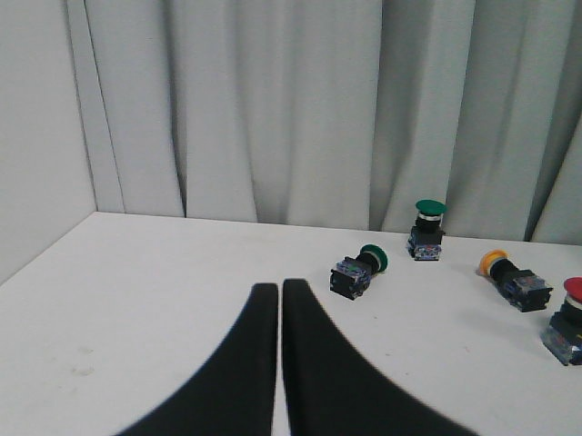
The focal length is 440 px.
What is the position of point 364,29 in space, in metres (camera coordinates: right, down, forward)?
(0.090, -0.208, 0.551)

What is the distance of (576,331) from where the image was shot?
40.1 centimetres

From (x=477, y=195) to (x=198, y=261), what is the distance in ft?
1.293

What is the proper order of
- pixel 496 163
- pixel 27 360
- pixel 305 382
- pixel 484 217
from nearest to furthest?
pixel 305 382, pixel 27 360, pixel 496 163, pixel 484 217

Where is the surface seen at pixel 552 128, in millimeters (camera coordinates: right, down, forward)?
(344, -92, 591)

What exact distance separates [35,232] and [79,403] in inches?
11.16

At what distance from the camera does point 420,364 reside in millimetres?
410

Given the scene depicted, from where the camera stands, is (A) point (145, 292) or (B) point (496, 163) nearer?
(A) point (145, 292)

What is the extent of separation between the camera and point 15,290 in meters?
0.498

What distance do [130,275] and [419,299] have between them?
0.339m

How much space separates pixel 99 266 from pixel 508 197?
550 mm

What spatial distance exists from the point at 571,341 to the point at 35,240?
60.1 cm

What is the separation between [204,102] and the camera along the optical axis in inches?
23.85

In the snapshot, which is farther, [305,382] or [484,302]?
[484,302]

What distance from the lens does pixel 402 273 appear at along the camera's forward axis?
0.555m

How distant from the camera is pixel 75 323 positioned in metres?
0.448

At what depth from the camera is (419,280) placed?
0.543 m

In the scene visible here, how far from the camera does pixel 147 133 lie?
637 mm

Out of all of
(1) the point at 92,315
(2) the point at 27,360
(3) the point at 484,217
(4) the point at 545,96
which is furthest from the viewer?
(3) the point at 484,217

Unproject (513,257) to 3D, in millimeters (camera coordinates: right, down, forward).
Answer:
(298, 80, 602)

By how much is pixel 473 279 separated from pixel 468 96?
0.238 m

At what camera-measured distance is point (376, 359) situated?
0.415 meters
